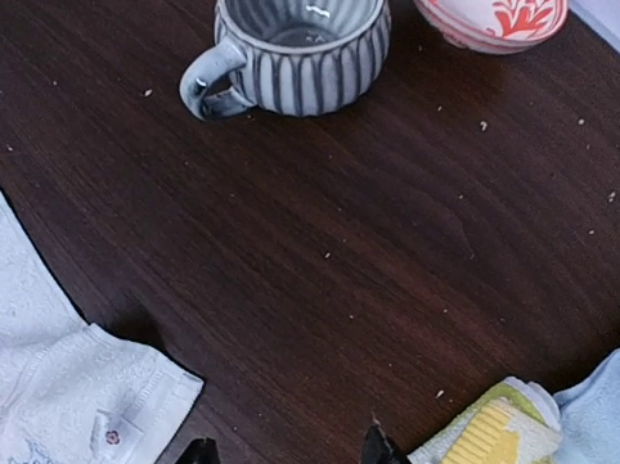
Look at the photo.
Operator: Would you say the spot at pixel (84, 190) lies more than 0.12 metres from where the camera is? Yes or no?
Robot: yes
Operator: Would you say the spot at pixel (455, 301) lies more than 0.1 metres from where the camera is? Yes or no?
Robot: yes
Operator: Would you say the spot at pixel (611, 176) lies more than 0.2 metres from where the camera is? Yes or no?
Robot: yes
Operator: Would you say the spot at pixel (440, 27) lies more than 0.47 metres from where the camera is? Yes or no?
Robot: no
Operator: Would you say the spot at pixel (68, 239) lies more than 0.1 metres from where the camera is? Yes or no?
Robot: yes
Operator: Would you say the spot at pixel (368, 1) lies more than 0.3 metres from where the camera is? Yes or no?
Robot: no
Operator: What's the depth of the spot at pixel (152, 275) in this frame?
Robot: 0.246 metres
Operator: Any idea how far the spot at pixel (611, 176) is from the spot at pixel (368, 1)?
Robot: 0.217 metres
